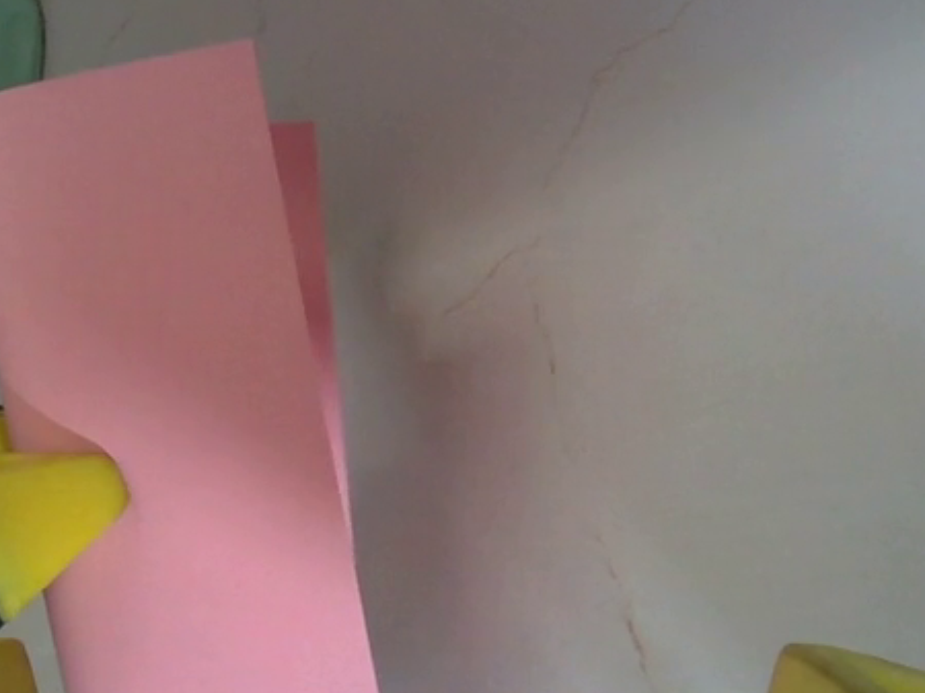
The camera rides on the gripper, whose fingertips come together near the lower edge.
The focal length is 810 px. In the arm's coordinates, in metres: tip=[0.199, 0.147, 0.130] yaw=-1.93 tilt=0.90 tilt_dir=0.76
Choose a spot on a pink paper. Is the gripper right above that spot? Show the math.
Pink paper: pixel (159, 307)
Spot straight below the gripper: (820, 504)
Error right in the image ~ -0.109 m
Error up in the image ~ 0.041 m
Image right, in the arm's axes = (cos(yaw), sin(yaw)) = (cos(-1.93), sin(-1.93)) = (-0.352, -0.936)
Image up, in the arm's axes = (-sin(yaw), cos(yaw)) = (0.936, -0.352)
Move = error right * image right + error up * image up = -0.109 * (-0.352, -0.936) + 0.041 * (0.936, -0.352) = (0.077, 0.088) m
Goal = tip + move = (0.199, 0.147) + (0.077, 0.088) = (0.276, 0.235) m
Distance to move = sqrt(0.077**2 + 0.088**2) = 0.117 m
Lined up (within 0.02 m)? 0.117 >= 0.02, so no
